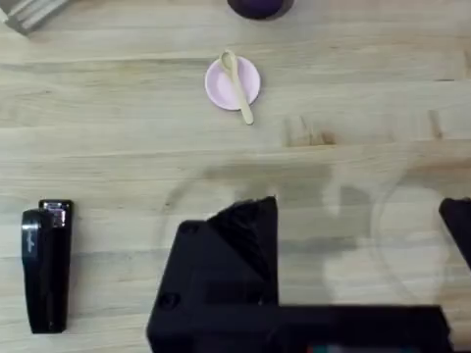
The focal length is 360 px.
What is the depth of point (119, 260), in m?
0.509
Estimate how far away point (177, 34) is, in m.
0.522
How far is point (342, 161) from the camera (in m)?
0.531
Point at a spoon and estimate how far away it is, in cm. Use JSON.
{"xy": [228, 57], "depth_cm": 50.9}
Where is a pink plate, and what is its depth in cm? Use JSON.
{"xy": [219, 86], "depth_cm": 51.7}
